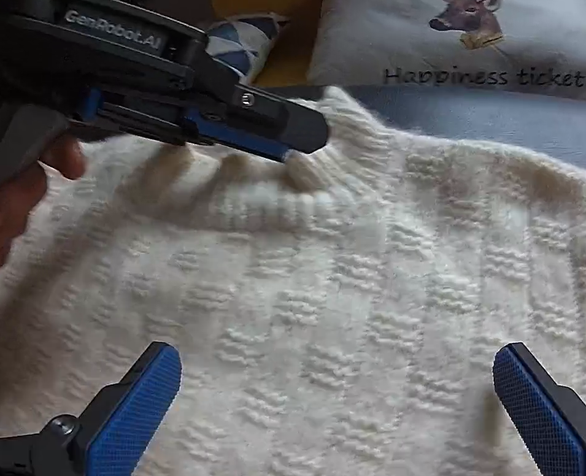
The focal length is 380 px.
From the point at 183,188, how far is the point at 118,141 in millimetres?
93

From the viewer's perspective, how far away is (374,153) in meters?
0.179

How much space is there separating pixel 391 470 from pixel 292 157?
0.145 metres

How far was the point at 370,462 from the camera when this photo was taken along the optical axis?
0.355 feet

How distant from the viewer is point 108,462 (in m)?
0.066

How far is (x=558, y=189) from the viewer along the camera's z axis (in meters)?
0.137

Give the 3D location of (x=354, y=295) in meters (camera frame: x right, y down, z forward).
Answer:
(0.024, 0.023, 0.146)

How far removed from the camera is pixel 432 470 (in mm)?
101

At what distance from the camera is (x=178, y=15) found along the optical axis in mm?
740

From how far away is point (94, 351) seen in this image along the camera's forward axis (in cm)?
16.2

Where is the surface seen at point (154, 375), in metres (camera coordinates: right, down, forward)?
(-0.041, 0.039, 0.099)

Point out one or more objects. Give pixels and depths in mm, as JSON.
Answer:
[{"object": "triangle-patterned cushion", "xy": [238, 42], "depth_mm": 604}, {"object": "cream knitted sweater", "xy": [367, 354], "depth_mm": 131}, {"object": "grey pillow", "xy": [470, 35], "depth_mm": 413}]

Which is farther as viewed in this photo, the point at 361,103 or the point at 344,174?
the point at 361,103

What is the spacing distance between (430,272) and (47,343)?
0.201 m

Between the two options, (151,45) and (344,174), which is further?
(344,174)

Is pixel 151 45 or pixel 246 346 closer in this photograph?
pixel 151 45

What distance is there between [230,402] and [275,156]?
0.116 metres

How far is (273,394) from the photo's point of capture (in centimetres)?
13.2
